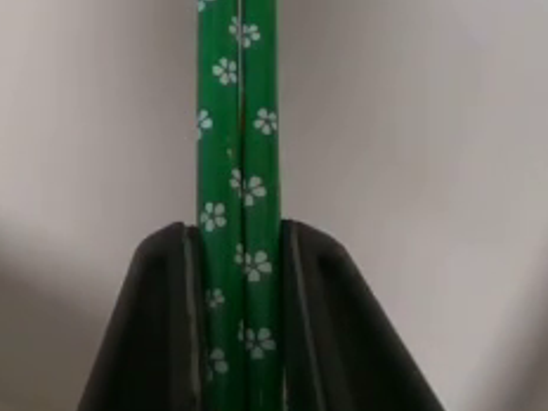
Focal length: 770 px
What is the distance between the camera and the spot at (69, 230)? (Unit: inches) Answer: Around 14.1in.
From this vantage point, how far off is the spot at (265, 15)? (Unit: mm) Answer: Around 166mm.
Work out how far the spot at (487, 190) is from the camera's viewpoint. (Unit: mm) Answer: Around 403mm.
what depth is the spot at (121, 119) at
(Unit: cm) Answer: Around 36.3cm.
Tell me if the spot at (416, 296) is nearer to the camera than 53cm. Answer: Yes.
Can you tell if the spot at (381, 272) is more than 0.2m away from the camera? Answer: Yes.
